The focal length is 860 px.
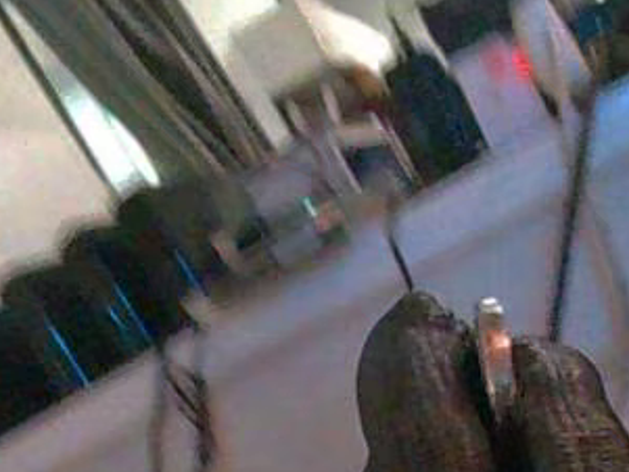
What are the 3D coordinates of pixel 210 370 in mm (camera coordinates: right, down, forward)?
(-67, 88, 547)

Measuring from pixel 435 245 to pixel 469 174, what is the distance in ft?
0.19

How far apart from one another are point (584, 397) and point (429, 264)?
0.42 meters

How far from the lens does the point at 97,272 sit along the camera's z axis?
25.39 inches

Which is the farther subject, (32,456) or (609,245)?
(32,456)

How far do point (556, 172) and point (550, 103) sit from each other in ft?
0.17

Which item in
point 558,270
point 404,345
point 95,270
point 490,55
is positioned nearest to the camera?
point 404,345

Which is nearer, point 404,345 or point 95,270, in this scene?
point 404,345

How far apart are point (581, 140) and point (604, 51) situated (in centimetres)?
5.6

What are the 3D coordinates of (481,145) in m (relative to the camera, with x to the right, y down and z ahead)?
(0.107, -0.057, 0.536)

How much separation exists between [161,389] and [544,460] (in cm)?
50.6

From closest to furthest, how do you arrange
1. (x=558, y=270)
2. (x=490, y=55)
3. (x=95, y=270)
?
1. (x=558, y=270)
2. (x=490, y=55)
3. (x=95, y=270)

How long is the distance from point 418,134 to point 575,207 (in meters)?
0.14

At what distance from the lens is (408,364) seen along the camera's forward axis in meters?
0.08

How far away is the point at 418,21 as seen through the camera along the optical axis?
21.55 inches

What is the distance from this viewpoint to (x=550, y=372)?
0.255ft

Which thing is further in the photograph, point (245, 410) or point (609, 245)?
point (245, 410)

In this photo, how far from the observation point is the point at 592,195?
0.45 metres

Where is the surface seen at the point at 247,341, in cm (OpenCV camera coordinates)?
(-4.2, 6.8, 53.7)

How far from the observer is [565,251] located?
1.452 ft

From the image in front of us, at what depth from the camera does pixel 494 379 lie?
7.9 cm

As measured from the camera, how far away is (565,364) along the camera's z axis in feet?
0.26

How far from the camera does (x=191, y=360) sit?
551 millimetres
